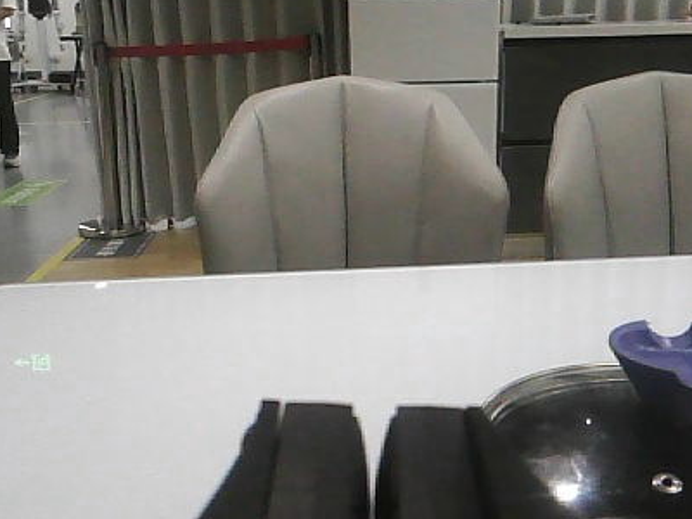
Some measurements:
camera to pixel (239,222) distance pls

1.29 meters, roughly.

is the camera less than 2.1 meters away from pixel (447,25)
(Y/N)

N

Estimate depth: pixel (623,230).

I'd say 1.36 meters.

Depth-wise, which is further back, pixel (256,146) or pixel (9,386)?

Pixel (256,146), it's more distant.

